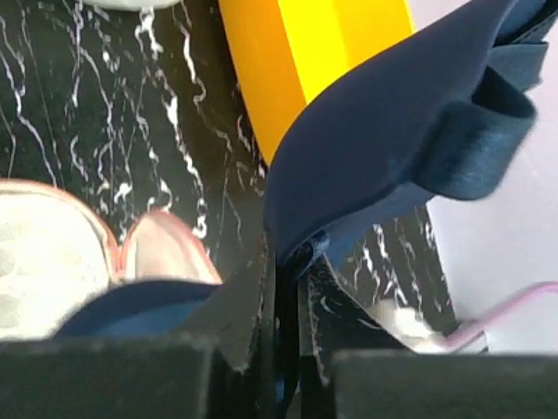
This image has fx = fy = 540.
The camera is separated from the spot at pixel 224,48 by 620 millimeters.
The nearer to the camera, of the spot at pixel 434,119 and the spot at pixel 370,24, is the spot at pixel 434,119.
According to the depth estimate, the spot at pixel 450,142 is 118 millimeters from the camera.
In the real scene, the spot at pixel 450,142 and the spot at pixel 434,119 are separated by 6 millimeters, point to point.
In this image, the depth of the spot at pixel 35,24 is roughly 491 millimeters.
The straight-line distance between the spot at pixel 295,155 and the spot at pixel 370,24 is 595 millimeters.
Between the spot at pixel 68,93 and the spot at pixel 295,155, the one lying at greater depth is the spot at pixel 68,93.
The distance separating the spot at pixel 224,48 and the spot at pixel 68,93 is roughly 193 millimeters.
